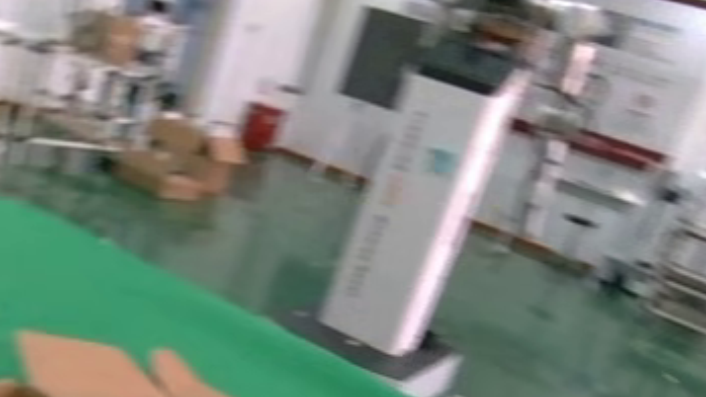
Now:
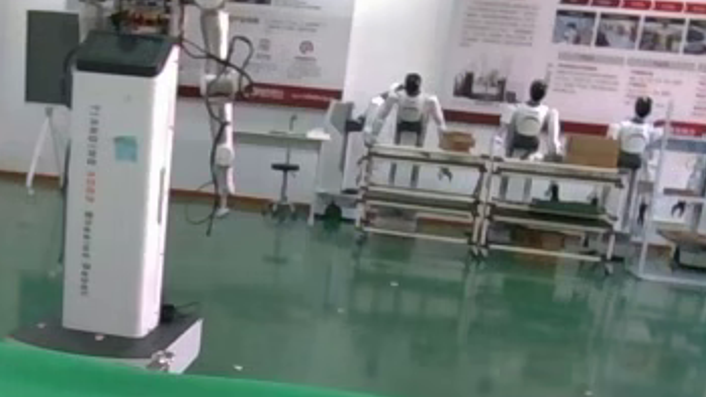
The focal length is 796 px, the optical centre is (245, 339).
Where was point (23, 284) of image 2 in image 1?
[283, 265]
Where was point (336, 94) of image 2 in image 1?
[662, 158]
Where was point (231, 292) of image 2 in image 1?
[488, 335]
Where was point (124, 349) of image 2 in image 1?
[375, 362]
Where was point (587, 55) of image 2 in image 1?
out of view
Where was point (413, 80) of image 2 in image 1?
out of view
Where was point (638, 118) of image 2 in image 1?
out of view
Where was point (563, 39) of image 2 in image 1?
out of view
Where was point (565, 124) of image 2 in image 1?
out of view
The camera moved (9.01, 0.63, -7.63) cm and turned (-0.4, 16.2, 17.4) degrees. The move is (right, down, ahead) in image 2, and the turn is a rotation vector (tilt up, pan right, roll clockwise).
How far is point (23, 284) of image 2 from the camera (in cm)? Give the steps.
Match in image 1: (283, 265)
Lens distortion: small
Corrected for the turn = (283, 265) rotated by (0.4, -16.2, -17.4) degrees = (32, 284)
Shift in x = 32 − 23 = 9 px, too small to triangulate
Depth ≈ 427.9 cm
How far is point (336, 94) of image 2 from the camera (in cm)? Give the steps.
Match in image 1: (662, 158)
Lens distortion: small
Corrected for the turn = (662, 158) rotated by (0.4, -16.2, -17.4) degrees = (345, 94)
Shift in x = 345 − 336 = 9 px, too small to triangulate
Depth ≈ 652.4 cm
